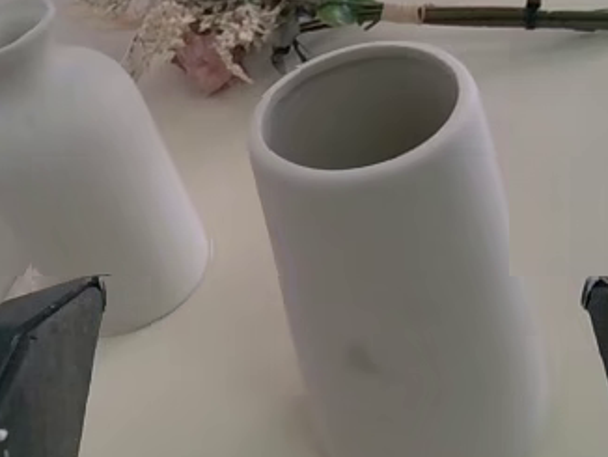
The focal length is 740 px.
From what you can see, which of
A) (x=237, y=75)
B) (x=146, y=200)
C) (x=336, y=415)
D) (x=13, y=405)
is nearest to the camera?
(x=13, y=405)

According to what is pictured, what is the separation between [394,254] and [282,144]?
0.142ft

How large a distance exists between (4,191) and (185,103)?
0.624 ft

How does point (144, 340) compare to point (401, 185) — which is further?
point (144, 340)

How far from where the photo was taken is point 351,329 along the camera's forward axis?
7.83 inches

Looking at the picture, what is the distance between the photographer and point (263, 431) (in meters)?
0.28

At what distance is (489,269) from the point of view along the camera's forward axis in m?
0.20

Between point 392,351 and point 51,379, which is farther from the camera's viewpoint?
point 392,351

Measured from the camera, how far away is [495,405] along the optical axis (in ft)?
0.73

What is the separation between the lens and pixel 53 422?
0.262 ft

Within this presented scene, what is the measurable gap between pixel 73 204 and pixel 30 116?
0.130ft

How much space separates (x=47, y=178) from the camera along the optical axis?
0.28 metres

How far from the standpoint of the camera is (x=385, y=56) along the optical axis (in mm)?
198

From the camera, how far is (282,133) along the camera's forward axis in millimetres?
197

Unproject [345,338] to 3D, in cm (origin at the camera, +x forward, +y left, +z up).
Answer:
(20.3, -1.2, -3.1)

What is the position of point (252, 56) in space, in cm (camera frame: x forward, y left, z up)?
(47.0, 3.3, 10.9)

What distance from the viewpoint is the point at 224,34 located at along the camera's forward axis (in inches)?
17.25

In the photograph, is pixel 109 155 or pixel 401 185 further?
pixel 109 155

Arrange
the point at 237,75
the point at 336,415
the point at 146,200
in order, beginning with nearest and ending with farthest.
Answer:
the point at 336,415, the point at 146,200, the point at 237,75

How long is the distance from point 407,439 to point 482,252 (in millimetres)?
66

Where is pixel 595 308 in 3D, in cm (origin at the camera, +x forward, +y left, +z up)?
(10.2, -4.0, -1.1)

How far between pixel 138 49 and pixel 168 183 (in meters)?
0.21
